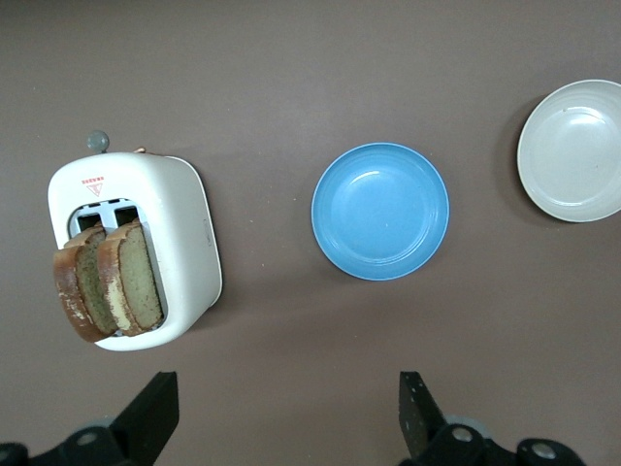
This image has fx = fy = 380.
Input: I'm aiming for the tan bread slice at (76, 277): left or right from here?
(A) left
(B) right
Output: (A) left
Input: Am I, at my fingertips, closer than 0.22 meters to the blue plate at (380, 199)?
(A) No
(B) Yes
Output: (A) No
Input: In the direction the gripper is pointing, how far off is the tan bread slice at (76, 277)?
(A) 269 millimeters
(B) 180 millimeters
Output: (B) 180 millimeters
